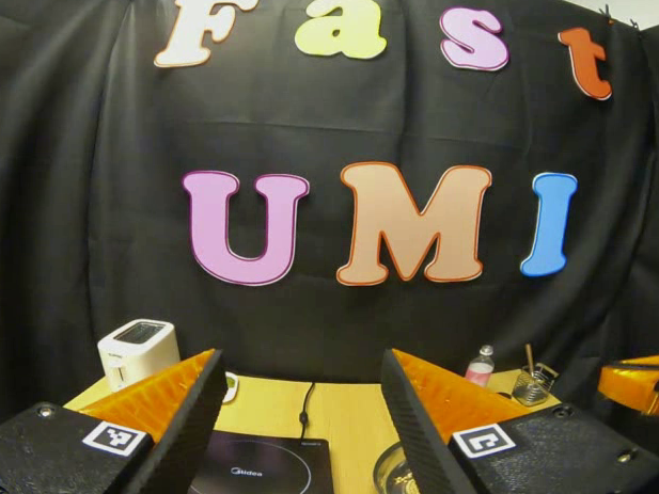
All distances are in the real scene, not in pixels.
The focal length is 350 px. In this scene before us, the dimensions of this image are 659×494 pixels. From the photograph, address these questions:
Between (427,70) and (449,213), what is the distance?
1.304 ft

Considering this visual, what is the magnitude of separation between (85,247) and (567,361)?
151.6cm

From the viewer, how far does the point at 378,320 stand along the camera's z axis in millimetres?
829

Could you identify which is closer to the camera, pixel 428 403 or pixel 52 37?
pixel 428 403

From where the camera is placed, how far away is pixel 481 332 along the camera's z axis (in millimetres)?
844

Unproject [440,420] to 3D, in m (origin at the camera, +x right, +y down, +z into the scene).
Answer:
(0.037, 0.066, 0.096)

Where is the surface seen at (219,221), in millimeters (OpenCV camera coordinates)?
(-262, -65, 782)

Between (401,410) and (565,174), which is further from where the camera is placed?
(565,174)

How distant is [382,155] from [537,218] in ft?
1.49

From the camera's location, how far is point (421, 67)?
2.286 feet

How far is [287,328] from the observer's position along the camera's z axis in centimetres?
83.3

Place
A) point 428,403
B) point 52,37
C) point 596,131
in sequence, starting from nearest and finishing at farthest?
point 428,403
point 52,37
point 596,131

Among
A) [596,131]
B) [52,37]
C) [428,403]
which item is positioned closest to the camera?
[428,403]

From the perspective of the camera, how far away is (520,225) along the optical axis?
780mm

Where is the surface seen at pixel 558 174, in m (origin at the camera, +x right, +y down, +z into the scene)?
(0.615, -0.193, 0.747)

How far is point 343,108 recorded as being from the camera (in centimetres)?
73.1

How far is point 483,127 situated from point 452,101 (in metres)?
0.10

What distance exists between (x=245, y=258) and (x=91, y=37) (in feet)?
2.96

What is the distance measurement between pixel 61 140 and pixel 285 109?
0.62 metres

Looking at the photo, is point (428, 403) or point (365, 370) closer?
point (428, 403)

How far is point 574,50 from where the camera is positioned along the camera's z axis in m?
0.66

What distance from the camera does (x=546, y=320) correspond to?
83.9 cm

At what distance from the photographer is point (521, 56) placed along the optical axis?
2.236 feet
